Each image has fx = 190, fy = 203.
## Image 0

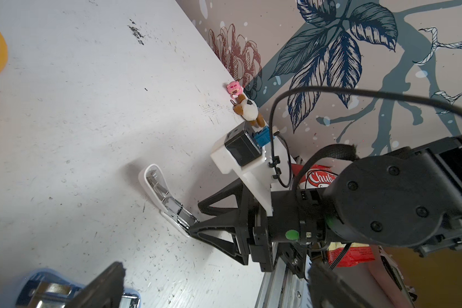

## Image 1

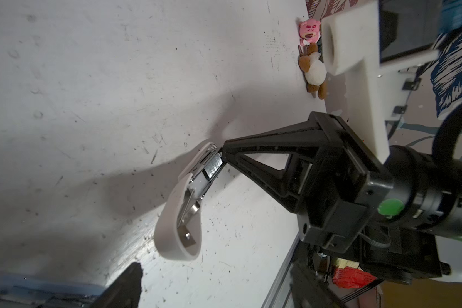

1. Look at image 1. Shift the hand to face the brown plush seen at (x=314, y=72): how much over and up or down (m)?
right: 0.204 and up: 0.069
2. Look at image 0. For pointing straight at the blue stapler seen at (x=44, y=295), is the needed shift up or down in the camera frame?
down
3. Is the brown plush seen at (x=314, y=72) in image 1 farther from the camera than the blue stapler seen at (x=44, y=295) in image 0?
Yes.
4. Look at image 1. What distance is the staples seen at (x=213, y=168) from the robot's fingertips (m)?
0.086
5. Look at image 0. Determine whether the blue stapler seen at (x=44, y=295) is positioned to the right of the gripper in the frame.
No.
